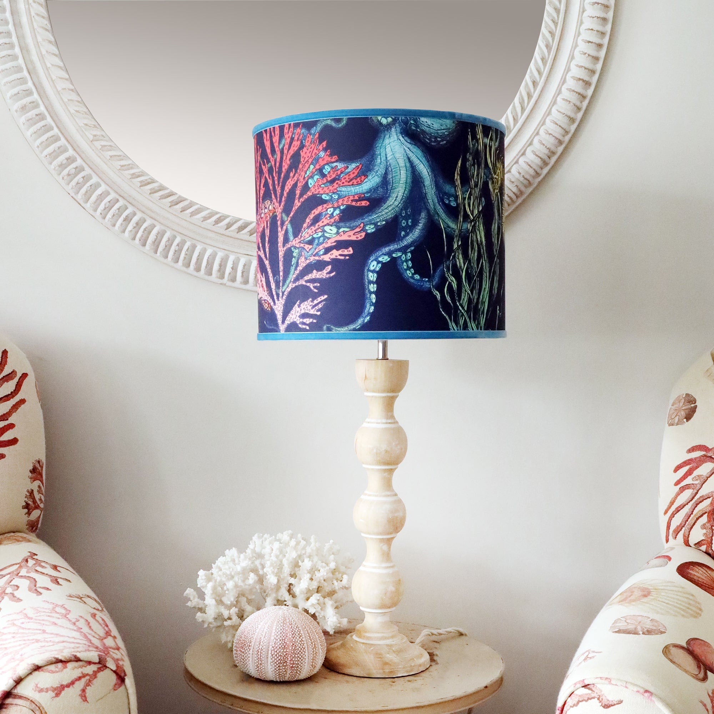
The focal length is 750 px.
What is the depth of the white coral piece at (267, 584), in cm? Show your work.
Opposite edges: (184, 594), (348, 569)
Physical size: about 24.4 cm
Size in pixels = sqrt((348 - 184)^2 + (594 - 569)^2) = 166 px
Distance = focal length * physical size / size in pixels = 750 * 24.4 / 166 = 110.2 cm
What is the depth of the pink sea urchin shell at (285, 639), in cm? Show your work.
Opposite edges: (233, 643), (326, 643)
Physical size: about 12.6 cm
Size in pixels = 326 - 233 = 93 px
Distance = focal length * physical size / size in pixels = 750 * 12.6 / 93 = 101.6 cm
